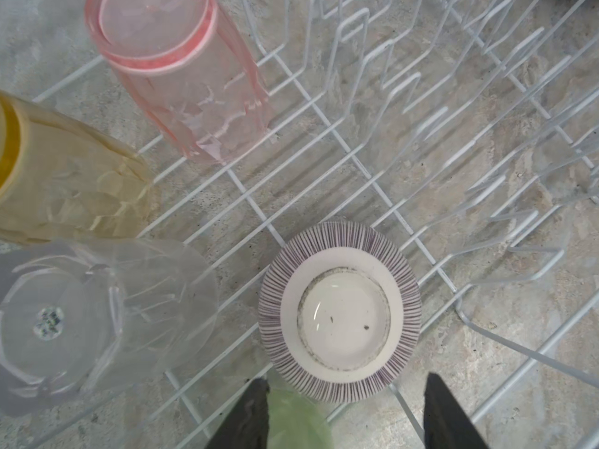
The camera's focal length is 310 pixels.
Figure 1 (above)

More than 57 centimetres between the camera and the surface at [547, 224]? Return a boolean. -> false
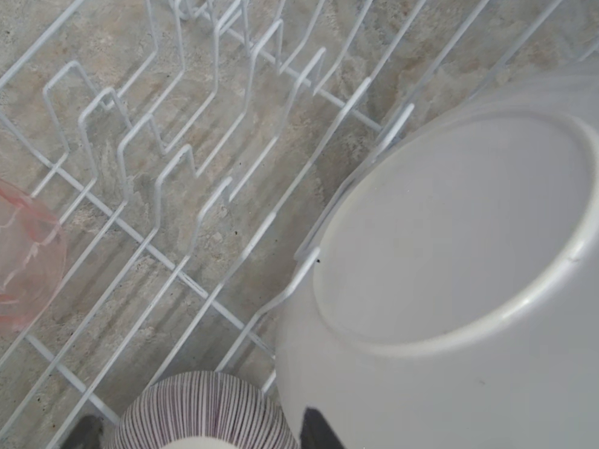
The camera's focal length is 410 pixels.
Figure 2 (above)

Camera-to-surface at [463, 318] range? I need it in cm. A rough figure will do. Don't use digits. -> fifteen centimetres
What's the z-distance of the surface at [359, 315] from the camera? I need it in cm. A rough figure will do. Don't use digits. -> eighteen centimetres
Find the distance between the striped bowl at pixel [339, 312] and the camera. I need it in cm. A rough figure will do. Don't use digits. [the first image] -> sixteen centimetres
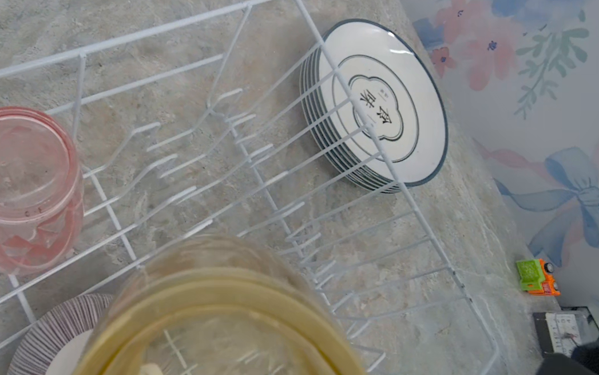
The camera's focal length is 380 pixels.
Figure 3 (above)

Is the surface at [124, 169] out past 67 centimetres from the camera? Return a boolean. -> false
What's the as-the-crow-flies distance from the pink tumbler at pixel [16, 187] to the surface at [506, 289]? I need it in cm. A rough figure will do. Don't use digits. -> sixty-one centimetres
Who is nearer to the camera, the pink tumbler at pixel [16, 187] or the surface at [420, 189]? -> the pink tumbler at pixel [16, 187]
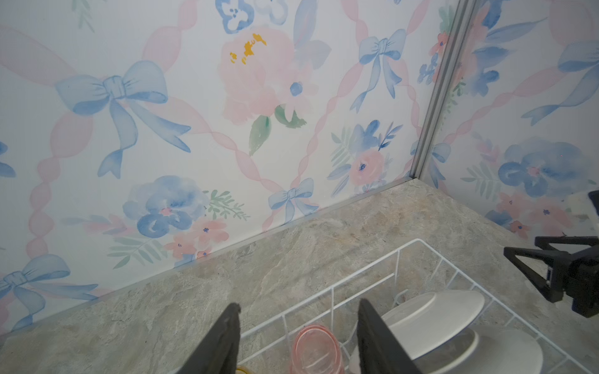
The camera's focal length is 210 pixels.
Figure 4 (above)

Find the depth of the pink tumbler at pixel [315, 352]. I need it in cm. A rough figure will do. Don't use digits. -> twenty-six centimetres
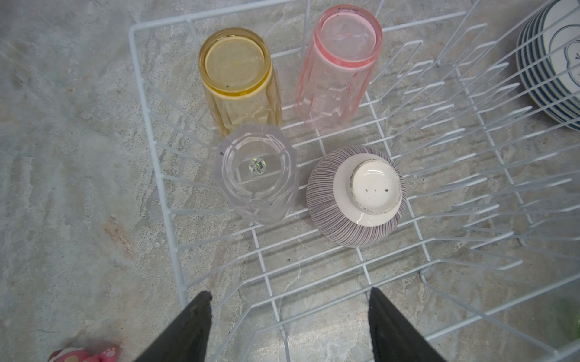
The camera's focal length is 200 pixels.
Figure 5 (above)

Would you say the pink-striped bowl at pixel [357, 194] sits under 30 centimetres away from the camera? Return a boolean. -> true
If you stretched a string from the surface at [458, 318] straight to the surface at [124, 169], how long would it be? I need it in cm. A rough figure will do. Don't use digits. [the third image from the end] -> forty-three centimetres
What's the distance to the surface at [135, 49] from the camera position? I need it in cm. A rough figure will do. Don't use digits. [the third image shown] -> thirty-six centimetres
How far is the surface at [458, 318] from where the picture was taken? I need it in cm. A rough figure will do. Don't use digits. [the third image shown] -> fifty-three centimetres
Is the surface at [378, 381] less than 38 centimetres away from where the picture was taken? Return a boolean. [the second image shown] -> true
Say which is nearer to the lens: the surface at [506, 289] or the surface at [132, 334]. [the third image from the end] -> the surface at [132, 334]
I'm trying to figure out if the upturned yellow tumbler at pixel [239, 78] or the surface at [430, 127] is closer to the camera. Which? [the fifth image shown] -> the upturned yellow tumbler at pixel [239, 78]
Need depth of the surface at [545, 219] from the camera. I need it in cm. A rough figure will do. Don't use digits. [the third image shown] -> seventy centimetres
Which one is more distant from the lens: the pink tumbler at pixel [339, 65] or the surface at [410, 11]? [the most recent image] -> the surface at [410, 11]
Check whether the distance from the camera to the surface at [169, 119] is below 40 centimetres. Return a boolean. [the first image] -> true
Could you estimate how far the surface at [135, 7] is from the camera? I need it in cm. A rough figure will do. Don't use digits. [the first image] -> seventeen centimetres
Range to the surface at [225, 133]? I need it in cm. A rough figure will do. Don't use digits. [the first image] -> twenty-two centimetres
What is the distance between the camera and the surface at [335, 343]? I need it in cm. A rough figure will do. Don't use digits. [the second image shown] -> eighteen centimetres
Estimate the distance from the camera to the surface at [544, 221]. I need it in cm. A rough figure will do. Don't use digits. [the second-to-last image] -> fifty-four centimetres
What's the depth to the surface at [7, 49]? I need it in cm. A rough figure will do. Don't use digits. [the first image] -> thirty centimetres
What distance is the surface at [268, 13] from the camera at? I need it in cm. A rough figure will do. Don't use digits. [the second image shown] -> thirty-one centimetres
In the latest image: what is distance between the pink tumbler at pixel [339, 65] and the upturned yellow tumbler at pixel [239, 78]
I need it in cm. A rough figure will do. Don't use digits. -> nine centimetres
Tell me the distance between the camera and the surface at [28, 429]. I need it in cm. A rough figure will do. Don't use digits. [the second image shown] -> twenty-two centimetres
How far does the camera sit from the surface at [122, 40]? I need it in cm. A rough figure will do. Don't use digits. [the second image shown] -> twenty-eight centimetres
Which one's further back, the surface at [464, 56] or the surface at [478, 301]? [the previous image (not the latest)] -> the surface at [464, 56]
